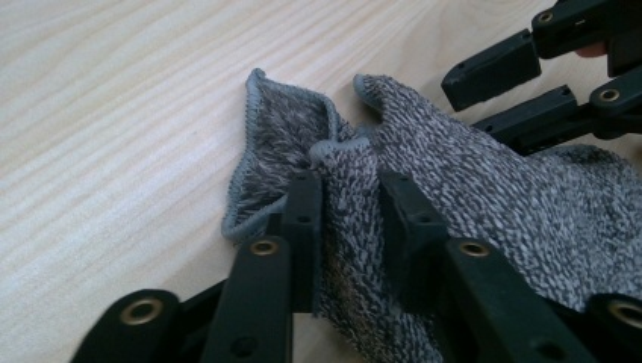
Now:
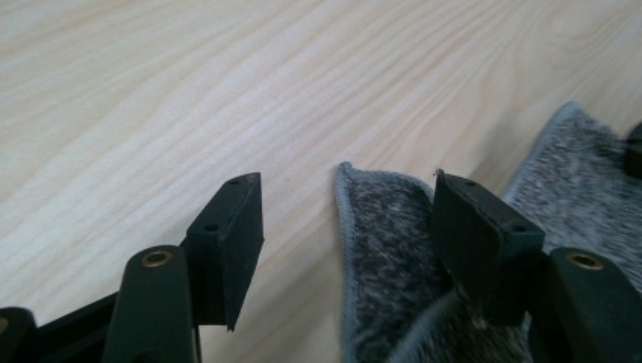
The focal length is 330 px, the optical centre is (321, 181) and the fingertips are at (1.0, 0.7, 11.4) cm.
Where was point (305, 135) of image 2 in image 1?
[216, 91]
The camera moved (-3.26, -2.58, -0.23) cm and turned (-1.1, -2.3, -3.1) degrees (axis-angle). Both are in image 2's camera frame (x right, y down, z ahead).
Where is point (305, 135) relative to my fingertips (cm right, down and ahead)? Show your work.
In image 1: (216, 91)
Lens distortion: small
With the camera's turn undone = (216, 91) rotated by (1.1, 2.3, 3.1) degrees = (235, 80)
Shift in x = 235 - 305 = -70 px
Pixels from centre = 235 - 321 = -86 px
Depth = (focal length × move right - pixels from centre × move ahead) / shift = (330 × (-3.26) - (-86) × (-0.23)) / (-70) = (-1075.8 - 19.78) / (-70) = -1095.58 / (-70) = 15.7 cm
Right of the camera = (x - centre x) × depth / focal length = (305 - 321) × 15.7 / 330 = -0.8 cm
Down from the camera = (y - centre y) × depth / focal length = (135 - 181) × 15.7 / 330 = -2.2 cm
From the fingertips = (right, down, depth) - fingertips = (-0.8, -2.2, 15.7) - (1.0, 0.7, 11.4) = (-1.8, -2.9, 4.3) cm
Between the fingers? no
